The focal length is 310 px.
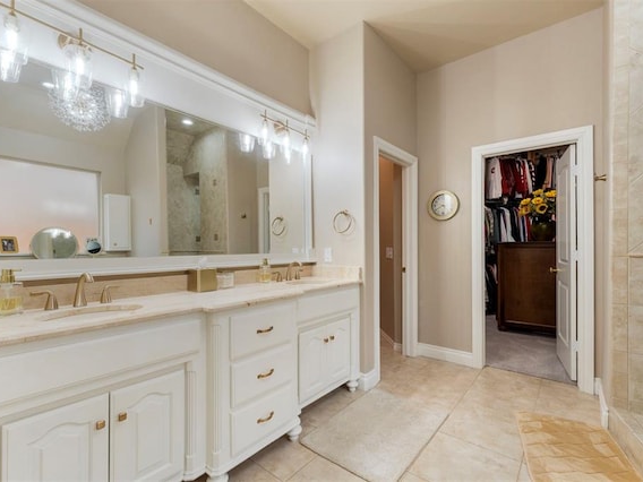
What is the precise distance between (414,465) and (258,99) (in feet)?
8.80

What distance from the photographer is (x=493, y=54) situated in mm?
2941

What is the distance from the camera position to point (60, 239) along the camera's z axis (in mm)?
1593

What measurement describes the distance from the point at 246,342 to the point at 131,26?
1.90 metres

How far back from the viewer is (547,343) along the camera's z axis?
3.62m

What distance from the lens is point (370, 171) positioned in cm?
267

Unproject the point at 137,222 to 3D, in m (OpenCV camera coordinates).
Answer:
(-1.07, -0.11, 1.86)

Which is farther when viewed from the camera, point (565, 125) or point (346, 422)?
point (565, 125)

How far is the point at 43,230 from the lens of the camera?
1.55m

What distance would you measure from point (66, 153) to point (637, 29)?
130 inches

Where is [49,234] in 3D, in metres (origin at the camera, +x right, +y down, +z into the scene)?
(-1.33, -0.03, 1.56)

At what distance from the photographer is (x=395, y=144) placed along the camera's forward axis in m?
3.01

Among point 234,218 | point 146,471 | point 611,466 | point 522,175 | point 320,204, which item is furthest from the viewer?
point 522,175

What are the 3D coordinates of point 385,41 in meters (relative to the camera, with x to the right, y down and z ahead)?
(0.60, -1.85, 2.89)

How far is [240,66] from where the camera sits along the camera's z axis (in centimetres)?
241

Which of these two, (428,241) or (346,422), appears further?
(428,241)

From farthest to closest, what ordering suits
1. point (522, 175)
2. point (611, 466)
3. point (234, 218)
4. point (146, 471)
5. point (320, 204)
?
point (522, 175), point (320, 204), point (234, 218), point (611, 466), point (146, 471)

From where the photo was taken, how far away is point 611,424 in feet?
6.15

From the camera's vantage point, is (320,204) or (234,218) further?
(320,204)

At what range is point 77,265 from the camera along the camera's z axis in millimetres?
1612

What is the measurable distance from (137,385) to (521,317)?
14.3ft

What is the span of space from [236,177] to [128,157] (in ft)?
2.52

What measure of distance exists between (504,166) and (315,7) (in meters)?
3.53
